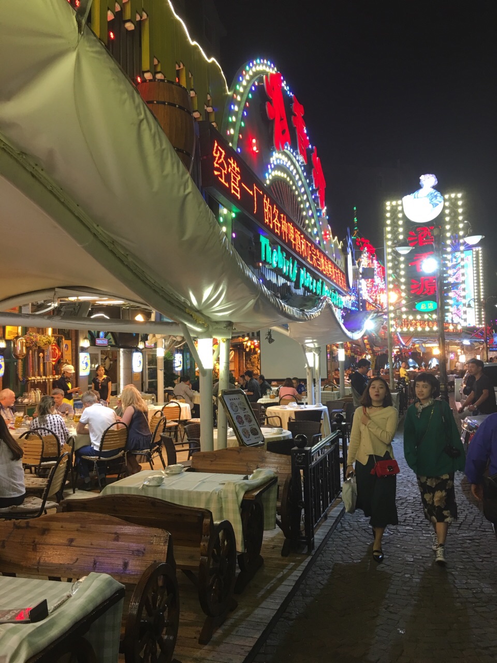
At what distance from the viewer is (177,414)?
12633mm

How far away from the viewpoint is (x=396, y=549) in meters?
5.58

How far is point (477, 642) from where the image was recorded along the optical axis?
12.0ft

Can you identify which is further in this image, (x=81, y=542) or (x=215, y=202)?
(x=215, y=202)

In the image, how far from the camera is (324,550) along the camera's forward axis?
18.5 feet

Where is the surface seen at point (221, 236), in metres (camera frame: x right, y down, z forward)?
(-0.25, -0.87, 4.54)

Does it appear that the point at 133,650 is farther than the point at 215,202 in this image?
No

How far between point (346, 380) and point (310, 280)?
13.2 meters

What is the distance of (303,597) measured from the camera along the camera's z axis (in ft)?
14.7

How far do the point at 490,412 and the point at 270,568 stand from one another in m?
6.25

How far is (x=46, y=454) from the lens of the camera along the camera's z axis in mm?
7570

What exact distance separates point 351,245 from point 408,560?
1984 centimetres

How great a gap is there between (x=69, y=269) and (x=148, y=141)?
2.25 m

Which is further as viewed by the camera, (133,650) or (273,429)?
(273,429)

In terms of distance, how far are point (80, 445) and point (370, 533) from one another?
4925 mm

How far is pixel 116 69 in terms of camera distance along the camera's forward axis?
8.46 feet

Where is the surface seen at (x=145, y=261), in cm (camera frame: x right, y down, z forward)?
(-95, -64, 454)

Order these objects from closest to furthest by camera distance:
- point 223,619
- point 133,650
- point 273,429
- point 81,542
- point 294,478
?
1. point 133,650
2. point 81,542
3. point 223,619
4. point 294,478
5. point 273,429

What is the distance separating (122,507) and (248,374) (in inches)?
550

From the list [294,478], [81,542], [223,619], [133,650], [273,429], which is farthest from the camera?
[273,429]

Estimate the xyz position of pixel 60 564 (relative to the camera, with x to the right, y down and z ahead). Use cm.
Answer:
(-113, 140, 297)

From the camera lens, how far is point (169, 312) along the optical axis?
5883 mm

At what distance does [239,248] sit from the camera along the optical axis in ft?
38.1
